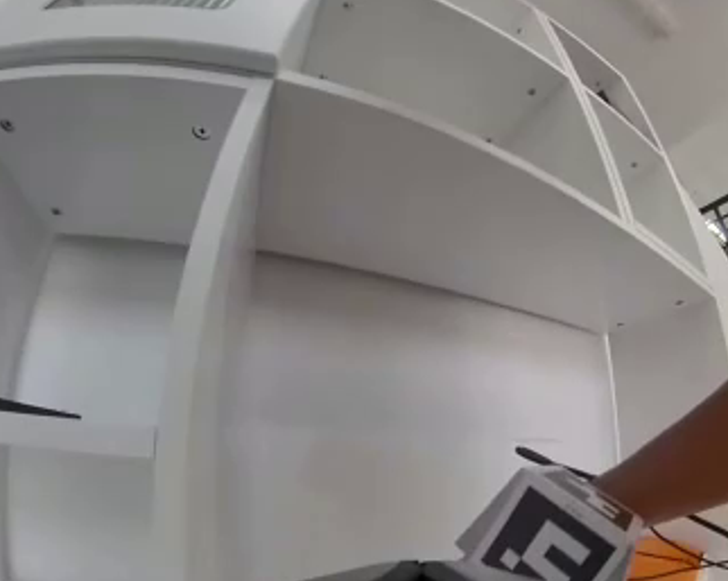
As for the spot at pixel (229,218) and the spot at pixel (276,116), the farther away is the spot at pixel (276,116).
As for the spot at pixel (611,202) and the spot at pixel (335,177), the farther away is the spot at pixel (611,202).
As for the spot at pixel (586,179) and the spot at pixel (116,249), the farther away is the spot at pixel (586,179).
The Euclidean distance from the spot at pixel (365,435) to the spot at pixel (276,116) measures 325 mm.
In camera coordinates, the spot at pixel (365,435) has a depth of 368 mm.
